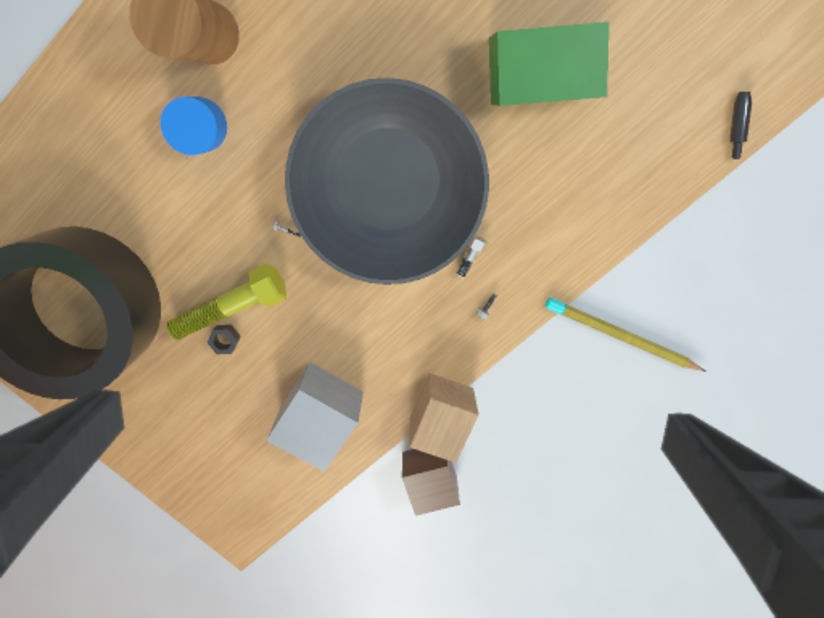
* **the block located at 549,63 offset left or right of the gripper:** Right 8.3 centimetres.
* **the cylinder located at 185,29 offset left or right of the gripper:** Left 11.3 centimetres.
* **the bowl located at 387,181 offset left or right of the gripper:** Left 1.2 centimetres.
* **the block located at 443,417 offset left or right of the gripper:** Right 2.6 centimetres.
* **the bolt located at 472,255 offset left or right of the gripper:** Right 4.6 centimetres.
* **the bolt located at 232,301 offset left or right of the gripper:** Left 11.9 centimetres.
